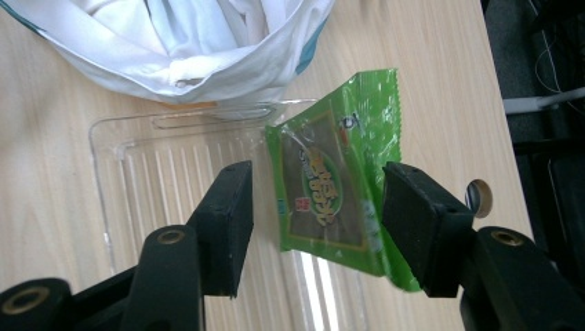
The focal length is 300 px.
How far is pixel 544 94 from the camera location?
1431 millimetres

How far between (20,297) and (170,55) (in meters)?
0.23

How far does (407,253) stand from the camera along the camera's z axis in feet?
0.28

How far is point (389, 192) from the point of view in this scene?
0.10 m

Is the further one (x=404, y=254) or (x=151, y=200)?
(x=151, y=200)

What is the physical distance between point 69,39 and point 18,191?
0.12 metres

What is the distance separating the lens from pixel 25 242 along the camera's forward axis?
0.22 meters

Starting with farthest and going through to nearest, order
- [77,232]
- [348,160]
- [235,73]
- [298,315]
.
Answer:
[298,315]
[77,232]
[235,73]
[348,160]

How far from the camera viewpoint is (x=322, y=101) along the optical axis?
17.5 cm

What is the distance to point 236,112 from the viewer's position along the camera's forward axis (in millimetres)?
264

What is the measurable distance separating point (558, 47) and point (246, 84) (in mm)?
1945

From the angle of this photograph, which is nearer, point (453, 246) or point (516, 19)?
point (453, 246)

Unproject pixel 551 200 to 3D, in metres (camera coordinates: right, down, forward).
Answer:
(0.685, 0.094, 0.787)

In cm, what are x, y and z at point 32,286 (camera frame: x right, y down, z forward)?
(-4.7, 2.2, 5.4)

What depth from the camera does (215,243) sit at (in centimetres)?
7.2

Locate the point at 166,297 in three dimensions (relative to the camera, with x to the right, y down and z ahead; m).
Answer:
(-0.021, 0.022, 0.050)

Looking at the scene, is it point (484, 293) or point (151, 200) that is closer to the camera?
point (484, 293)

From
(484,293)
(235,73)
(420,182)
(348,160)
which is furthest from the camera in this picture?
(235,73)

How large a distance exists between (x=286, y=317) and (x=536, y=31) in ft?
6.15

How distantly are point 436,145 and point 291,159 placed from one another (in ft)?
0.71

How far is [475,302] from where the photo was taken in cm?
6.5

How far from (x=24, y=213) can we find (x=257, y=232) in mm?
175

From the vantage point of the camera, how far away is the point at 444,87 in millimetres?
371
